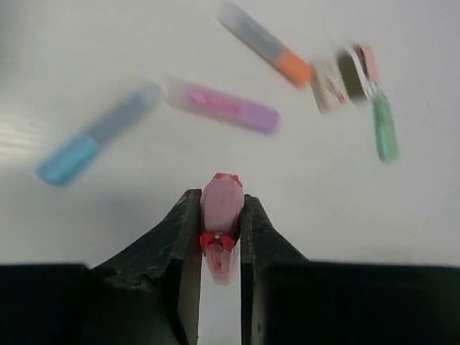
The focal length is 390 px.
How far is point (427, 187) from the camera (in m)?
0.542
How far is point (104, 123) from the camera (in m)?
0.308
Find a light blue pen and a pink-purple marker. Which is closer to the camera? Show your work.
Light blue pen: at (64, 165), depth ~ 28.9 cm
Pink-purple marker: at (184, 96), depth ~ 34.7 cm
Compare the depths: 28.9 < 34.7
Closer: light blue pen
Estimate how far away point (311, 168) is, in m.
0.435
